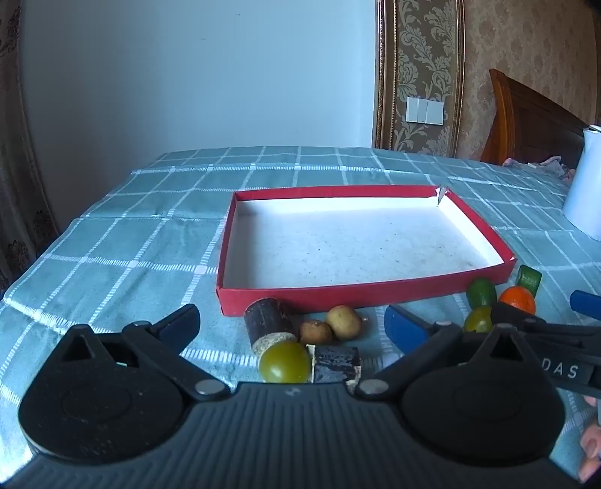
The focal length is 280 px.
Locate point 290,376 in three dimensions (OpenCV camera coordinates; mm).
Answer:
(-2, 84, 157)

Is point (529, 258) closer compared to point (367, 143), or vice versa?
point (529, 258)

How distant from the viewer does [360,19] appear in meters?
0.69

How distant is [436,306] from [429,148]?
0.87 metres

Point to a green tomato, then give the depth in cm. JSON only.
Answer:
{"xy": [284, 362], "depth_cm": 16.1}

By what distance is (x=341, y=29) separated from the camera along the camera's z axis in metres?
0.71

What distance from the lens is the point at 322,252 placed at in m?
0.30

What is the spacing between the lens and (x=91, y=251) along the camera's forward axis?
304mm

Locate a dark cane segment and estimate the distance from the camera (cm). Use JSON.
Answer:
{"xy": [268, 325], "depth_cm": 18.4}

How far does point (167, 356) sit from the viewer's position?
7.1cm

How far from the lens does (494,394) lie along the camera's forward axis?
0.150ft

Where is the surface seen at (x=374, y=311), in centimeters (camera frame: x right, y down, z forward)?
(7.1, 6.4, 23.1)

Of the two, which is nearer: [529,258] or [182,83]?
[529,258]

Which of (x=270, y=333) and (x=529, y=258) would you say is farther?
(x=529, y=258)

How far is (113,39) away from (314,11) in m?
0.64

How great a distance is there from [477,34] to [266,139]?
1012mm

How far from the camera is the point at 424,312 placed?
8.92 inches

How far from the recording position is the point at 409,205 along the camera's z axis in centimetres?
38.4

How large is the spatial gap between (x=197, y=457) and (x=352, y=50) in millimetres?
988
